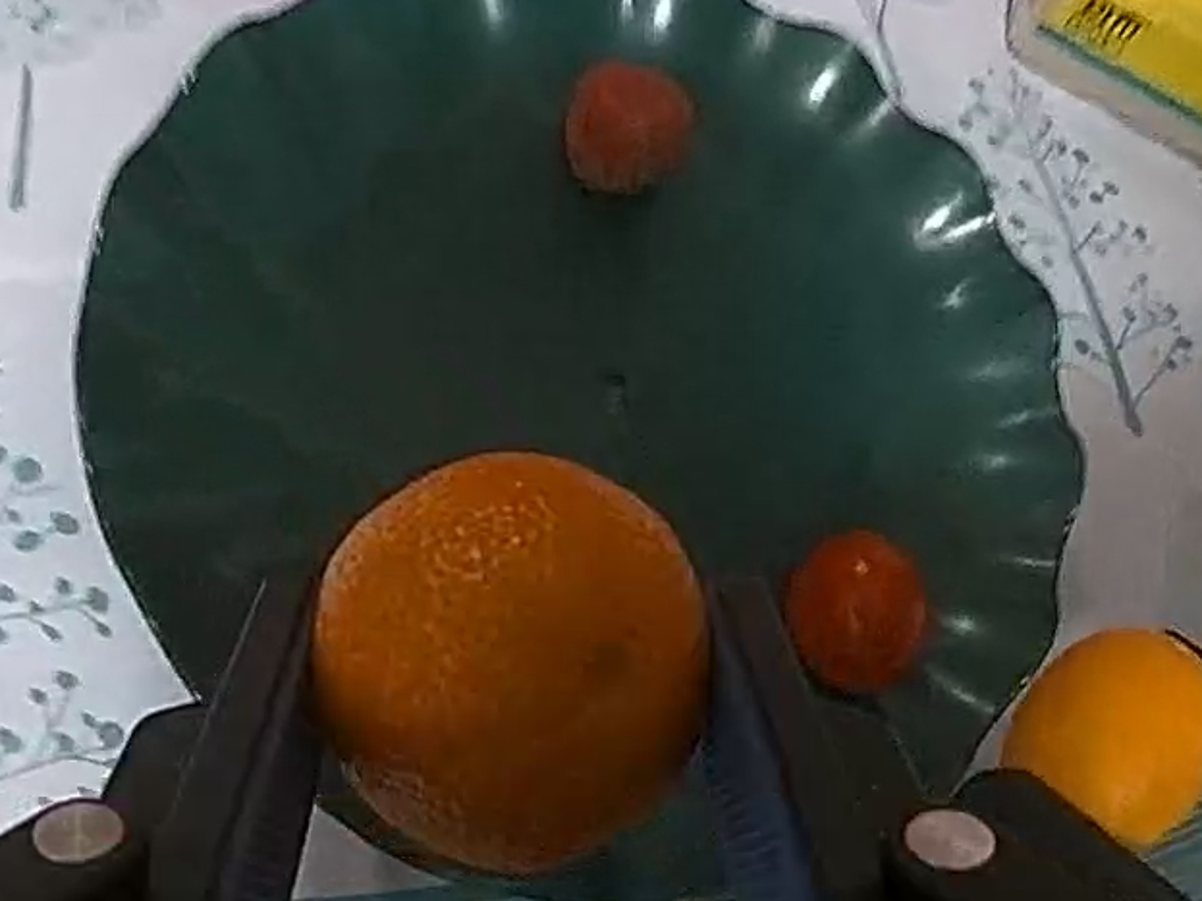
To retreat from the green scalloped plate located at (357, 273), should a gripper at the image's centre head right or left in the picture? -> right
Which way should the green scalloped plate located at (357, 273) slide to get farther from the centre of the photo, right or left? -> left
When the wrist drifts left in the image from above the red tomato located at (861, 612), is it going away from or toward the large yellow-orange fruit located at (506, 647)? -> toward
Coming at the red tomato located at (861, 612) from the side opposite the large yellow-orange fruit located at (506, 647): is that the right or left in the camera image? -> right
